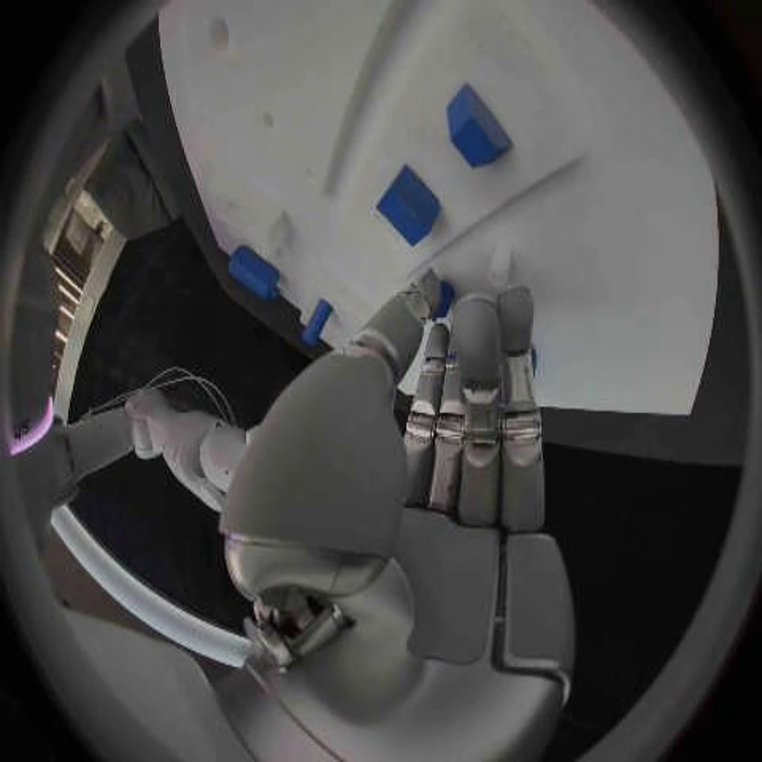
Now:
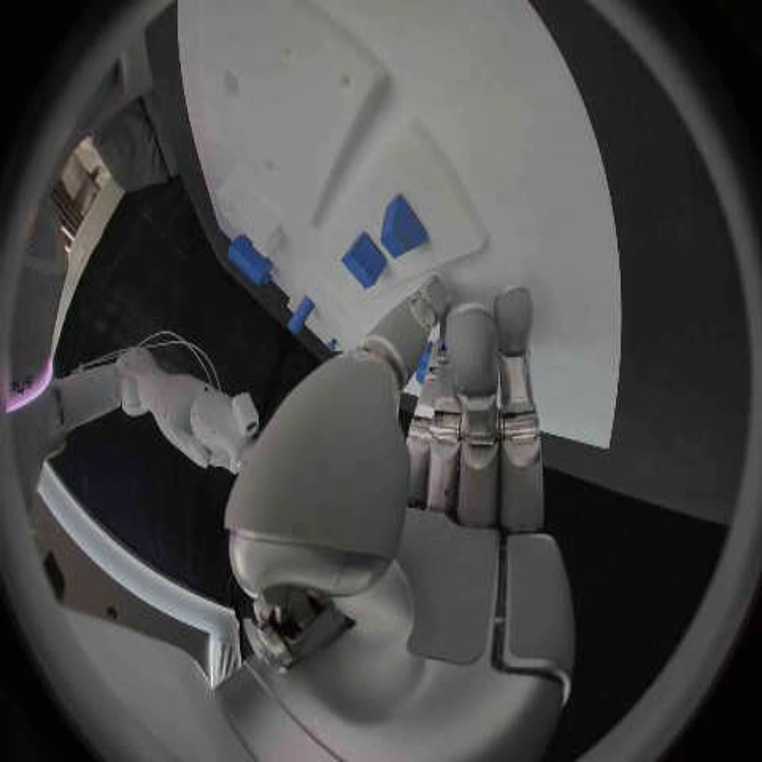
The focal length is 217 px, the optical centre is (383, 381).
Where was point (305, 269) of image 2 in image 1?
[318, 262]
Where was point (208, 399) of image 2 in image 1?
[220, 435]
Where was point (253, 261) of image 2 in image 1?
[257, 271]
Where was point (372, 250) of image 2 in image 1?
[418, 187]
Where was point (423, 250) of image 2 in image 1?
[500, 167]
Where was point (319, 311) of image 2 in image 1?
[338, 315]
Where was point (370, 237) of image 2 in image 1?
[414, 171]
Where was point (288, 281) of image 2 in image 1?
[298, 288]
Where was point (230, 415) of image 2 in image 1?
[245, 448]
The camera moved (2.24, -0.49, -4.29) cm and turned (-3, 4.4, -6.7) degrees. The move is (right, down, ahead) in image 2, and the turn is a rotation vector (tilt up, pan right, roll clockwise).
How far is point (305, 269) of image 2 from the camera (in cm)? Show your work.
Same point in image 1: (318, 262)
Lens distortion: too large to triangulate
Estimated depth ≈ 20.9 cm
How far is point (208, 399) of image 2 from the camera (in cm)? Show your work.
Same point in image 1: (220, 435)
Lens distortion: too large to triangulate
Estimated depth ≈ 27.9 cm
